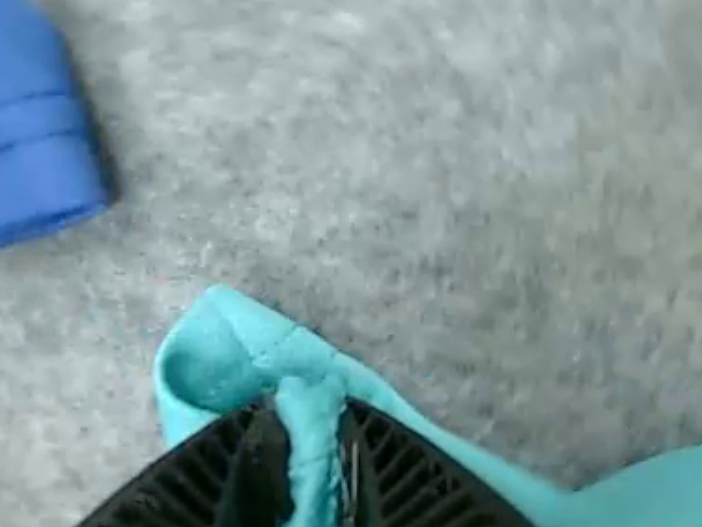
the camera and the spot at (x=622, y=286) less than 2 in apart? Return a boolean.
false
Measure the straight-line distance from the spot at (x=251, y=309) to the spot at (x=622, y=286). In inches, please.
2 in
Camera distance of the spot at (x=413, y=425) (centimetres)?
13 cm
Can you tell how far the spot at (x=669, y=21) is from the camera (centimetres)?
13 cm
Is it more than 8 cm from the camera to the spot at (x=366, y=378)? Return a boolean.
true
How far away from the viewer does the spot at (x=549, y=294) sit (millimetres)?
134 mm
